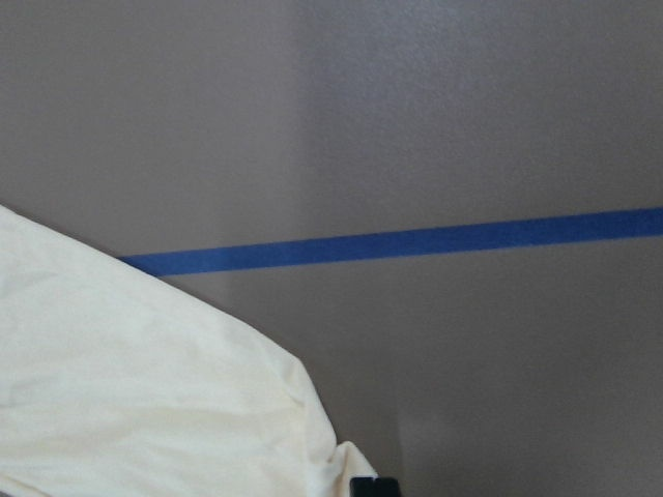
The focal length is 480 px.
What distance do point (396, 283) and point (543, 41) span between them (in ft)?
0.35

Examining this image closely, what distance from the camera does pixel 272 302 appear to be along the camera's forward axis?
0.653 feet

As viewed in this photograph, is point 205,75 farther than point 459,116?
Yes

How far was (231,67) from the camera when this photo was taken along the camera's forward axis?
20.2cm

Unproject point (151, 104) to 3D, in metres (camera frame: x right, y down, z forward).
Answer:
(-0.079, -0.062, 0.209)

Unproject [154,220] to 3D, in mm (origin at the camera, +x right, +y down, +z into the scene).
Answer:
(-77, -12, 208)

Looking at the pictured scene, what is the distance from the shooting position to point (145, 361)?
0.669ft

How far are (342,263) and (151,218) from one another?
3.40 inches

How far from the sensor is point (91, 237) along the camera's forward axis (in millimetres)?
214

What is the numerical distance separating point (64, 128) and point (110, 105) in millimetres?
25

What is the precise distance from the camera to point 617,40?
0.17 m

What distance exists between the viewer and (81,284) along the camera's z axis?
0.21m

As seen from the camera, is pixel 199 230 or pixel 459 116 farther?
pixel 199 230

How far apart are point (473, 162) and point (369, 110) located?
0.05 metres

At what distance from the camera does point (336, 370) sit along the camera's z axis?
7.68 inches

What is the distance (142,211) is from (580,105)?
0.595 ft

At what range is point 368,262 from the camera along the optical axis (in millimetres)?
191

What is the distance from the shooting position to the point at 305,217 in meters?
0.20

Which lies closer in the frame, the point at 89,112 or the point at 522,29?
the point at 522,29

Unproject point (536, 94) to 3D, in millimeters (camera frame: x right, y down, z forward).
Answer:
(76, -57, 179)

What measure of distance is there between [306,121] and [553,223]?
10.4 cm
